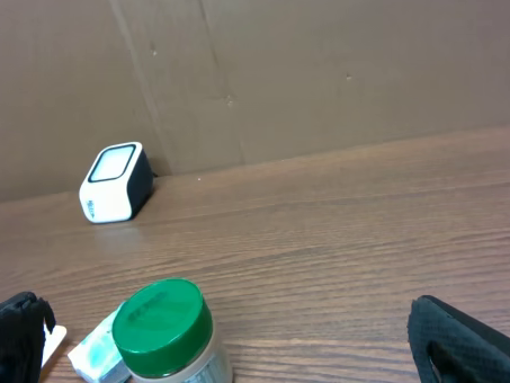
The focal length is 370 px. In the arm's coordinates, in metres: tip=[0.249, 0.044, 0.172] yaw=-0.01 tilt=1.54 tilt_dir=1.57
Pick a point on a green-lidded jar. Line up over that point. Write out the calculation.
Green-lidded jar: pixel (172, 350)
Going straight down, the gripper lands: below the image
Error right in the image: about -0.068 m
Error up in the image: about 0.082 m
Image right, in the arm's axes = (cos(yaw), sin(yaw)) = (cos(-0.01), sin(-0.01)) = (1.000, -0.010)
Image up, in the arm's axes = (-sin(yaw), cos(yaw)) = (0.010, 1.000)
Move = error right * image right + error up * image up = -0.068 * (1.000, -0.010) + 0.082 * (0.010, 1.000) = (-0.067, 0.083) m
Goal = tip + move = (0.249, 0.044) + (-0.067, 0.083) = (0.182, 0.127) m
Distance to move = sqrt((-0.067)^2 + 0.083^2) = 0.107 m
Lined up already (within 0.02 m)? 0.107 >= 0.02, so no
